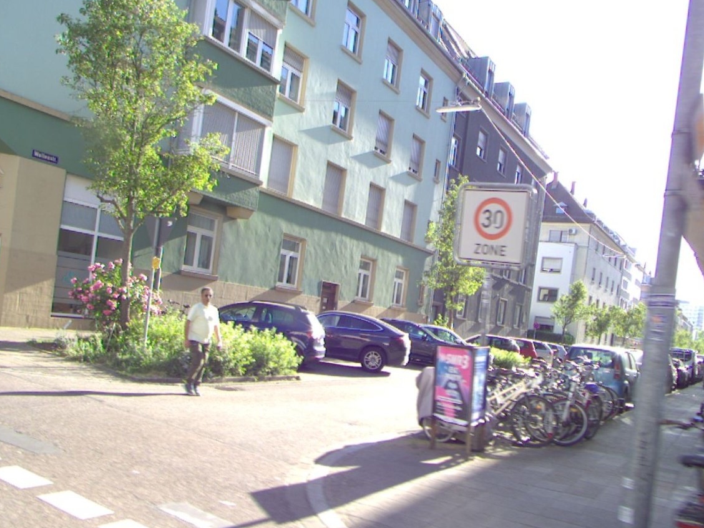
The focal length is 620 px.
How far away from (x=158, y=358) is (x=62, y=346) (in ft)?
8.63

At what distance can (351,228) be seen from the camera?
2724cm

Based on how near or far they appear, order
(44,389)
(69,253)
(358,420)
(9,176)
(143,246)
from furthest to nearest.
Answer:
(143,246)
(69,253)
(9,176)
(358,420)
(44,389)

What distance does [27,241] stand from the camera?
15.3m

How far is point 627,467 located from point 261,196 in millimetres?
17150

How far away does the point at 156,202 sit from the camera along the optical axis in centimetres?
1358

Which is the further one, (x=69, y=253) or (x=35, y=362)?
(x=69, y=253)

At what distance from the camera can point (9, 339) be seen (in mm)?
13131

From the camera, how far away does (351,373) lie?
55.7 ft

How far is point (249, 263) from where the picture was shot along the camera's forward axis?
22.0 m

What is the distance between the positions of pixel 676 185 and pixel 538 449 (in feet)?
15.6

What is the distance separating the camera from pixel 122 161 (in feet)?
42.4

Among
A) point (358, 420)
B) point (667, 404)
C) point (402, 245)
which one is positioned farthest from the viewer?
point (402, 245)

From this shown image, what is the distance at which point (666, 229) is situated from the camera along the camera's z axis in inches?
160

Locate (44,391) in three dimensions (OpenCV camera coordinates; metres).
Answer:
(-3.98, 1.59, 7.95)

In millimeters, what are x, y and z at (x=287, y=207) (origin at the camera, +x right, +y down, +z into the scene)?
(-2420, -2027, 23561)

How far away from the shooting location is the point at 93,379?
9.99m

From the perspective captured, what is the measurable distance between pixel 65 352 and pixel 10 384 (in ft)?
12.3

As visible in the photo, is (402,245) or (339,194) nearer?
(339,194)

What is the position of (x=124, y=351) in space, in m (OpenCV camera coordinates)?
(-4.37, 1.63, 11.86)

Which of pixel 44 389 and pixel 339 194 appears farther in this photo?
pixel 339 194

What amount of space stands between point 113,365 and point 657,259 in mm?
9732

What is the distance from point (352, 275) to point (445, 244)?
469cm
